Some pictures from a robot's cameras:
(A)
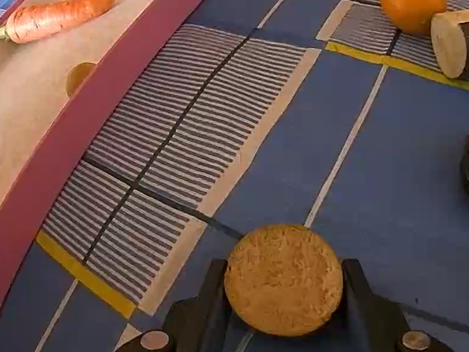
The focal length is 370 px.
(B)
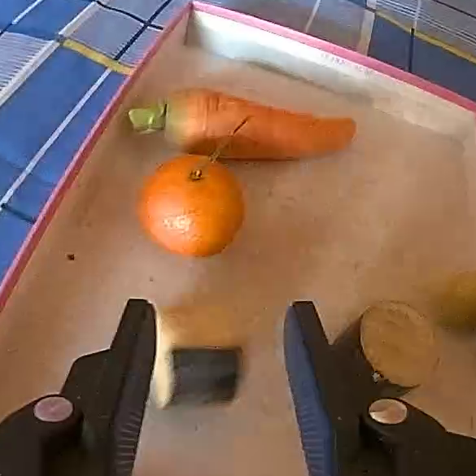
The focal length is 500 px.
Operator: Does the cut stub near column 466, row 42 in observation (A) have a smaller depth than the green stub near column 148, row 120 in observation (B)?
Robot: Yes
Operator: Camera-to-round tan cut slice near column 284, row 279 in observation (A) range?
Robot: 10.4 centimeters
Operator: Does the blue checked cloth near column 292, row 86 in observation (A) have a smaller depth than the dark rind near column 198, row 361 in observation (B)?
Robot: No
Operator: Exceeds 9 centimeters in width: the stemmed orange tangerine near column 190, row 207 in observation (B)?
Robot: No
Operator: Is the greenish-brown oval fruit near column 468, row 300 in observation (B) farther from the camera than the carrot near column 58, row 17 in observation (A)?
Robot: No
